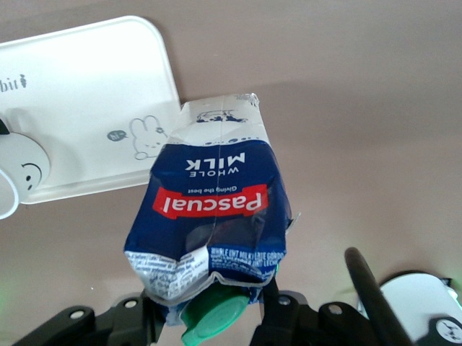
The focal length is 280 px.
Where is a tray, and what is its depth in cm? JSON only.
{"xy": [86, 86], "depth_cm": 36.2}
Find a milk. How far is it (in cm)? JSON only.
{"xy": [214, 194], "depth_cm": 12.6}
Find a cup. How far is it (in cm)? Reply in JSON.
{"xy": [19, 173], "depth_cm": 34.6}
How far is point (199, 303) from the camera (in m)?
0.119
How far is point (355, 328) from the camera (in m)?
0.095
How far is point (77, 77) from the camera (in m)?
0.356
